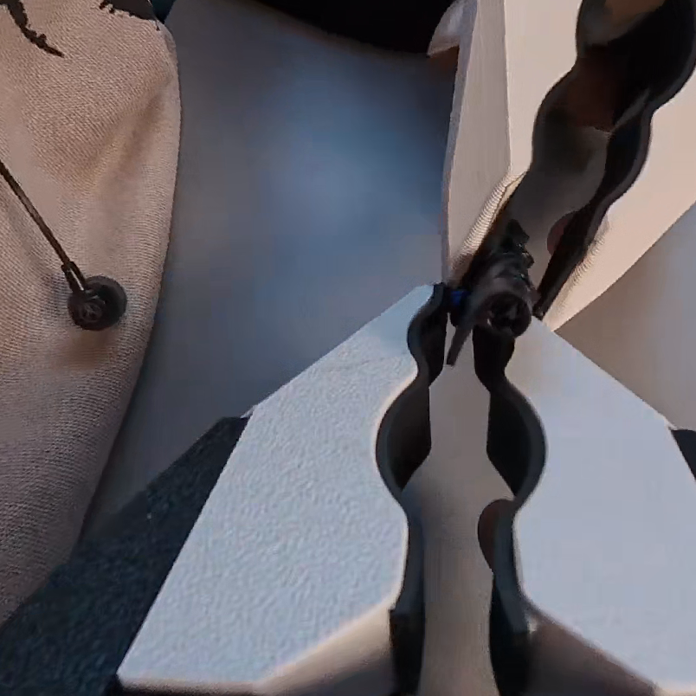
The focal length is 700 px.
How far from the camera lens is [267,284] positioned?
21.4 cm

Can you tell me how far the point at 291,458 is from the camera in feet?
0.301

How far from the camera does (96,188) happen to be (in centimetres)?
20.7

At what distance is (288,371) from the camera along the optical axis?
0.649ft

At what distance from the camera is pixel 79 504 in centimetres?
17.4

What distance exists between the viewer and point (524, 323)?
0.369ft

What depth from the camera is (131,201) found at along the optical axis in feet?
0.703

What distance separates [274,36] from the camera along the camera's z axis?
274mm
